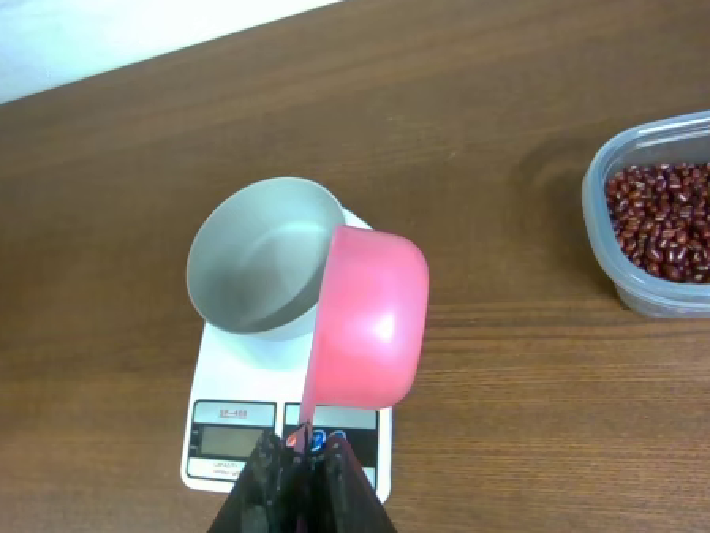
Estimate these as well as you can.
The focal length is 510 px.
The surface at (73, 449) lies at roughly 16.4 inches from the camera.
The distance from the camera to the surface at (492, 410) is 13.5 inches.
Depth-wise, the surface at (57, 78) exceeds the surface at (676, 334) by 14.0 inches.
